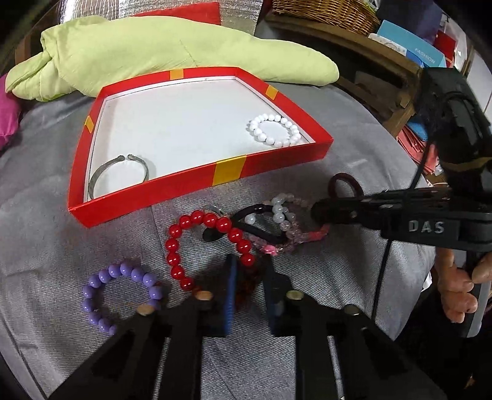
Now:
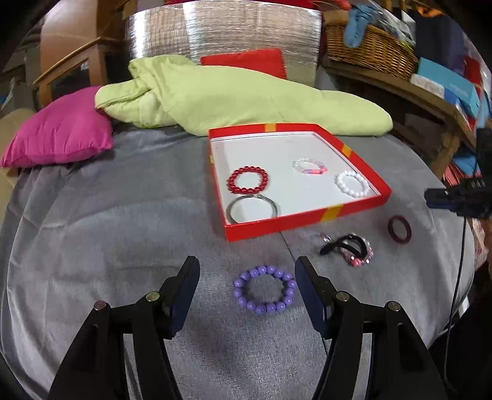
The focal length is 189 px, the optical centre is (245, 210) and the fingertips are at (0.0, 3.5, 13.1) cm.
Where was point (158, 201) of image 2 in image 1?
[35, 184]
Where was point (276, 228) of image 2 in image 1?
[144, 200]
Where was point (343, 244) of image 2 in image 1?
[248, 221]
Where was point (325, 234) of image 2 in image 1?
[218, 205]
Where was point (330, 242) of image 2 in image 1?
[225, 217]
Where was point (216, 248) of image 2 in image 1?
[71, 239]
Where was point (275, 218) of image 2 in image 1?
[139, 185]
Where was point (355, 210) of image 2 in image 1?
[272, 166]
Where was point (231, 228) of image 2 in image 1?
[83, 207]
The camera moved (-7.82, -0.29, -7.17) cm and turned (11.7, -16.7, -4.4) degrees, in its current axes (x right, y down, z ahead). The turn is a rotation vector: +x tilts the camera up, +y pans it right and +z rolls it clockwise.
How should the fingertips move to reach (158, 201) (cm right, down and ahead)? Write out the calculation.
Same point in image 1: (35, 184)
Lens distortion: too large to triangulate
Estimated depth ~ 26.2 cm
Right of the camera ~ -13.0 cm
Down from the camera ~ -1.4 cm
From the fingertips = (right, down, depth) - fingertips = (-13.0, -1.4, 26.2) - (0.0, 3.5, 13.1) = (-13.0, -4.9, 13.1) cm
Is that point where the fingertips would close? no
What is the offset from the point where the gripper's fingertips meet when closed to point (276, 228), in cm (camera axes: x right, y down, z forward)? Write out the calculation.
Same point in image 1: (144, 200)
Lens distortion: too large to triangulate
Estimated depth ~ 21.9 cm
Right of the camera = (x - centre x) * depth / focal length = (276 - 245) * 21.9 / 189 = 3.6 cm
Down from the camera = (y - centre y) * depth / focal length = (228 - 210) * 21.9 / 189 = 2.1 cm
From the fingertips = (right, down, depth) - fingertips = (3.6, 2.1, 21.9) - (0.0, 3.5, 13.1) = (3.6, -1.4, 8.8) cm
Is that point where the fingertips would close? no
